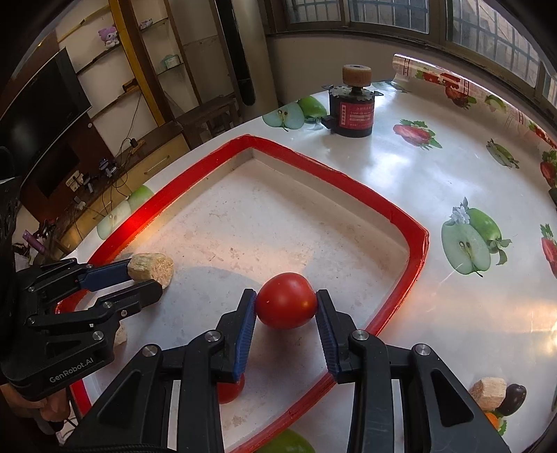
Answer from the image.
ok so the surface at 342,308 and the surface at 305,396, which one is further away from the camera in this shot
a) the surface at 342,308 b) the surface at 305,396
=> a
Estimate how far from the lens the surface at 450,231 is.
a) 11 inches b) 6 inches c) 36 inches d) 20 inches
=> b
What is the distance between the camera and the surface at 119,256?
a) 3 inches b) 10 inches c) 5 inches d) 7 inches
=> d
How far from the surface at 139,266 is the surface at 342,308?
a) 6 inches b) 4 inches c) 3 inches
=> a
